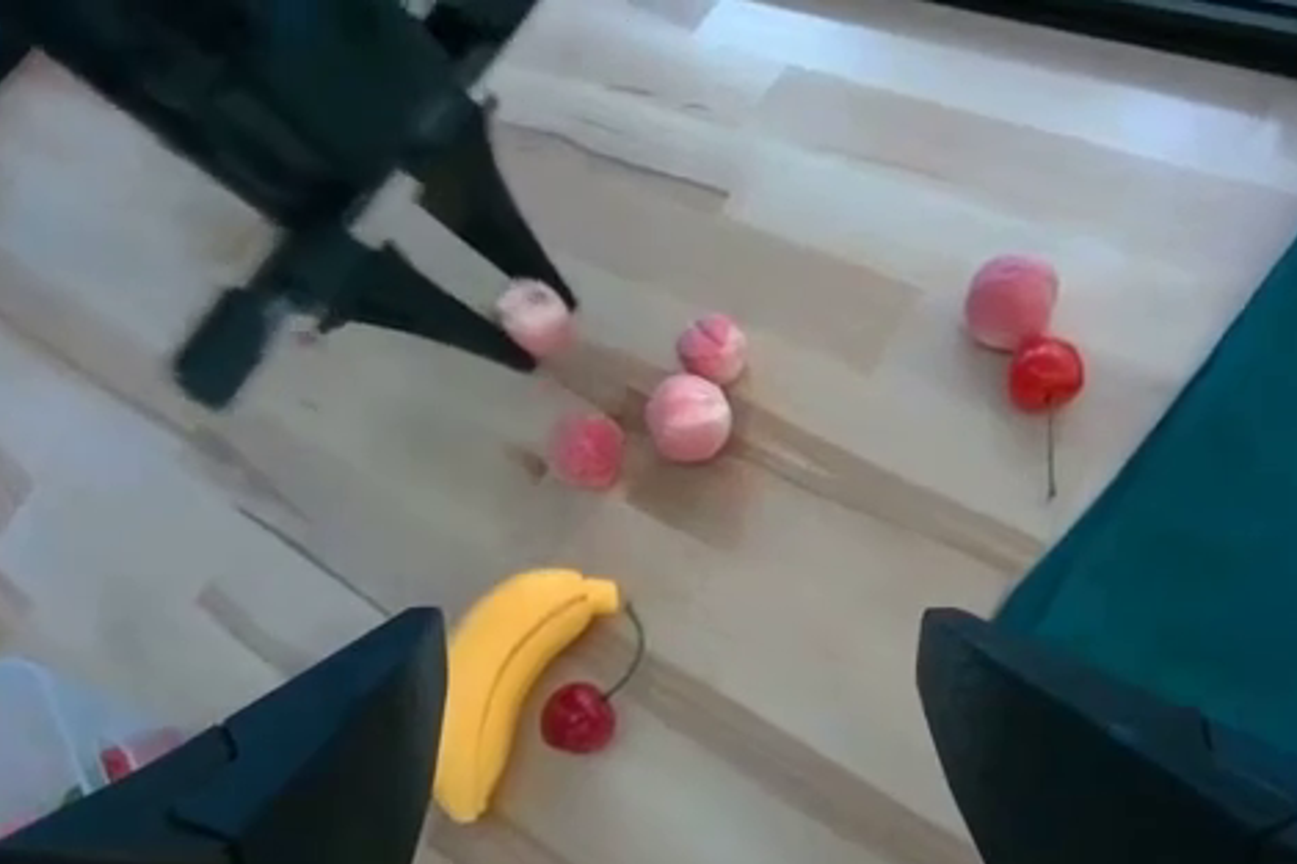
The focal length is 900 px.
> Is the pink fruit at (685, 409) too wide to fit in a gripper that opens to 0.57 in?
yes
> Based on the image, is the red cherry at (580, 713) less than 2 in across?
yes
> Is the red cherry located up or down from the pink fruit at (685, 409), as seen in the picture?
down
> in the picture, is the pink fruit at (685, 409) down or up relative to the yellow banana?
up
